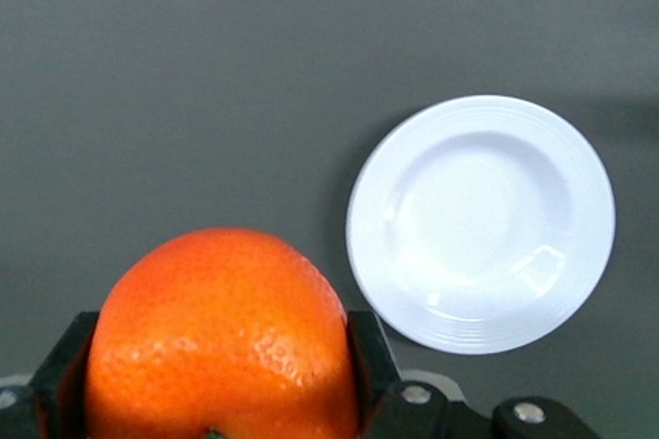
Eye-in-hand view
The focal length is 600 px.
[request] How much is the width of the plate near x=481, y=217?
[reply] 222 mm
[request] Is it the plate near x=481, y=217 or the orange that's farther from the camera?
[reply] the plate
